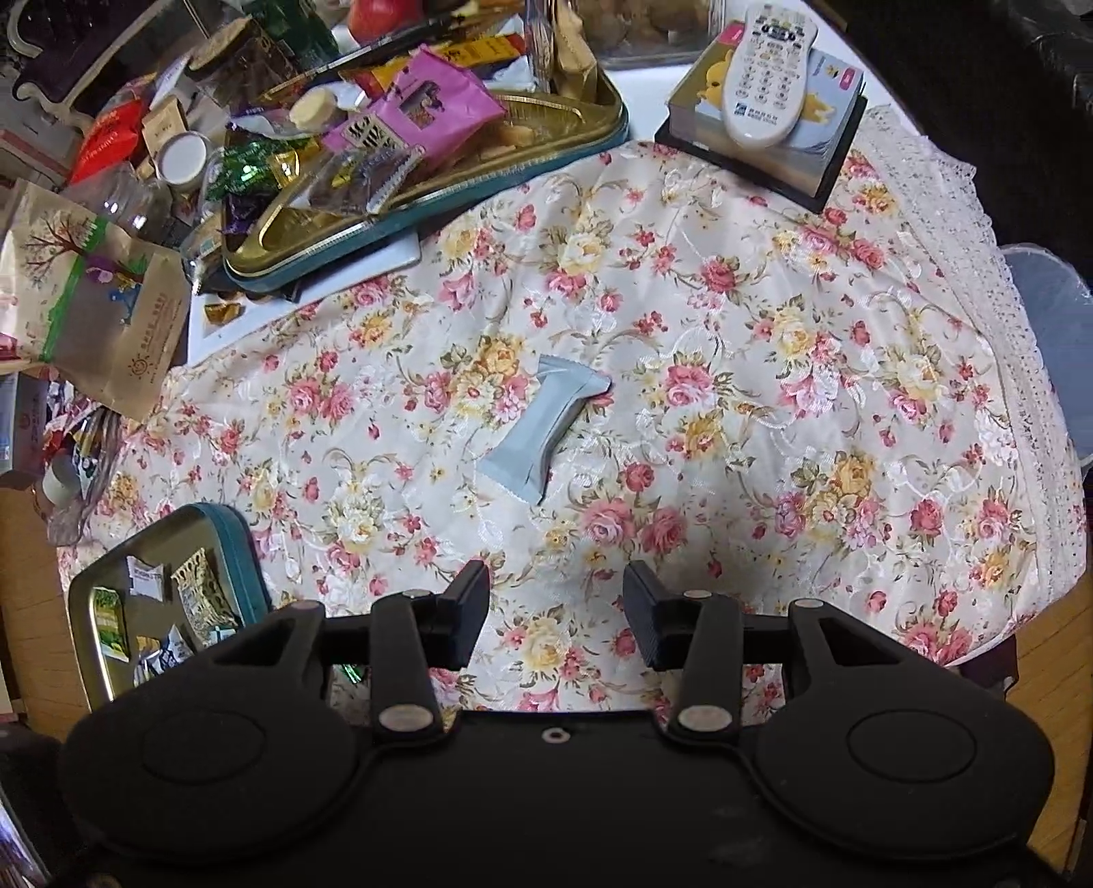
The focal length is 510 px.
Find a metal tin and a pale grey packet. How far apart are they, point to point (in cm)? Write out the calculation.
Metal tin: at (233, 562), depth ≈ 28.4 cm
Pale grey packet: at (518, 464), depth ≈ 27.1 cm
Difference across the image ≈ 20.7 cm
Depth difference = 28.4 - 27.1 = 1.3 cm
Distance = sqrt(difference across the image^2 + depth difference^2) = sqrt(20.7^2 + 1.3^2) = 20.7 cm
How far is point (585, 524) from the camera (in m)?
0.275
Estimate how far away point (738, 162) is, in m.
0.285
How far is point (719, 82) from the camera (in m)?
0.262
